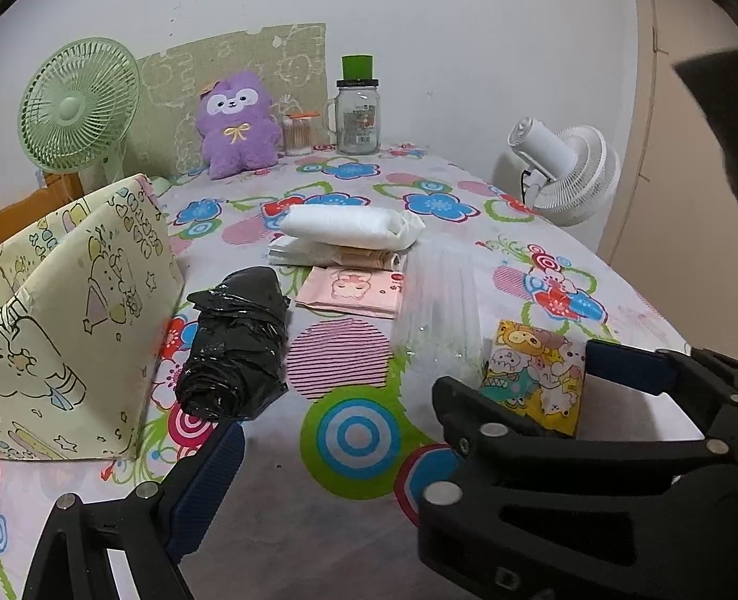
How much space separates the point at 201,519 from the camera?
0.07 m

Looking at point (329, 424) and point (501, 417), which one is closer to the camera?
point (501, 417)

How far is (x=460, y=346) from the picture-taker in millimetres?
174

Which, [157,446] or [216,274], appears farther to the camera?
[216,274]

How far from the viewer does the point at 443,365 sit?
6.44 inches

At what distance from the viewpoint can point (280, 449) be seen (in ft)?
0.42

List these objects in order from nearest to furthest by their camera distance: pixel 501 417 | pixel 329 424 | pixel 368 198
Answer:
pixel 501 417 → pixel 329 424 → pixel 368 198

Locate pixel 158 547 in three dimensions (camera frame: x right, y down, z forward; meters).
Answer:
(-0.046, 0.052, 0.043)

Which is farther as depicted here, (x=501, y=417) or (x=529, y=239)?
(x=529, y=239)

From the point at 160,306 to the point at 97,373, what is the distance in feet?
0.28

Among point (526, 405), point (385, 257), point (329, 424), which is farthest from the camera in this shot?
point (385, 257)

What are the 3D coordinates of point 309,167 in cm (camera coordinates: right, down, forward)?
(-9.2, -21.1, 47.6)

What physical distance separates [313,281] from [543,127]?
68.4 cm

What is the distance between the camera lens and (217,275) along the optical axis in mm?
238

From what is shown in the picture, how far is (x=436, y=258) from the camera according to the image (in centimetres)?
24.5

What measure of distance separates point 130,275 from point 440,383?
0.16 meters

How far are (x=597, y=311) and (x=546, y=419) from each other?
5.42 inches

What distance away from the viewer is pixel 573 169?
0.60m

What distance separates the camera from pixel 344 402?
148 mm

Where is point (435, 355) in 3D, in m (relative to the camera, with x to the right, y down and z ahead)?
(0.036, 0.029, 0.169)

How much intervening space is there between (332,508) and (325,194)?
336 mm

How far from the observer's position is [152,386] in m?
0.15

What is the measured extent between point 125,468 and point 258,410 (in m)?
0.08
